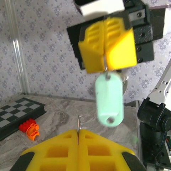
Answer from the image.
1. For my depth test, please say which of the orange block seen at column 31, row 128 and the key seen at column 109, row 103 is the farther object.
the orange block
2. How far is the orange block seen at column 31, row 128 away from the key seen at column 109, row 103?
about 50.6 centimetres
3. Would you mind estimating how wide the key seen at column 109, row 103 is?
about 2.3 centimetres
